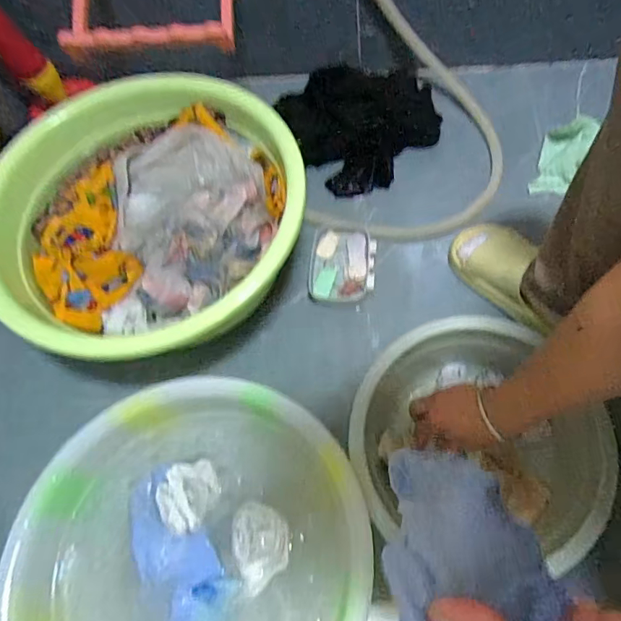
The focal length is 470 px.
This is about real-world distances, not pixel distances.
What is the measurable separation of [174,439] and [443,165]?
0.586 m

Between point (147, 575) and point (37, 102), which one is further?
point (37, 102)

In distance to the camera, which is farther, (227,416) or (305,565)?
(227,416)

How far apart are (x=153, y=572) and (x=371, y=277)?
0.436 meters

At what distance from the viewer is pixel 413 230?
70.8 centimetres

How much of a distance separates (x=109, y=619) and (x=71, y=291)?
364mm

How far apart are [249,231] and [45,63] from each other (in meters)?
0.537

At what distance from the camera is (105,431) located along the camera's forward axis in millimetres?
557

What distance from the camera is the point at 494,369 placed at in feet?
1.895

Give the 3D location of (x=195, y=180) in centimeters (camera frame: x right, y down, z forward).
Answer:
(-15.3, -17.9, 65.6)

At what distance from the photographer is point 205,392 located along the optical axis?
1.819 ft

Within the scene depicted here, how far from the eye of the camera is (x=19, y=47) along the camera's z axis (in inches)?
31.40

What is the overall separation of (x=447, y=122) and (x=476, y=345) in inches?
16.65

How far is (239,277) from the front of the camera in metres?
0.560

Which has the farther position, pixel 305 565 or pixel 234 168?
pixel 234 168

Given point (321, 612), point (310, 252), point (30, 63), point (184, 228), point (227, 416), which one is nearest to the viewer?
point (321, 612)

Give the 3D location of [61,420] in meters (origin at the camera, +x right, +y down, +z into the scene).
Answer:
(-0.351, 0.156, 0.715)

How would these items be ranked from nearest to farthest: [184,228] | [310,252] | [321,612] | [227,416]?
[321,612], [227,416], [184,228], [310,252]

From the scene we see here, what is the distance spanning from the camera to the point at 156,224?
0.644 metres

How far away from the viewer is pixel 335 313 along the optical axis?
69.1 centimetres

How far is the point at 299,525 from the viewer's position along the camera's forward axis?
1.698 feet

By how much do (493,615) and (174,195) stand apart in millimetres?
609

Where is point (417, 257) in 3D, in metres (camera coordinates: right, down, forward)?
(0.166, -0.081, 0.699)
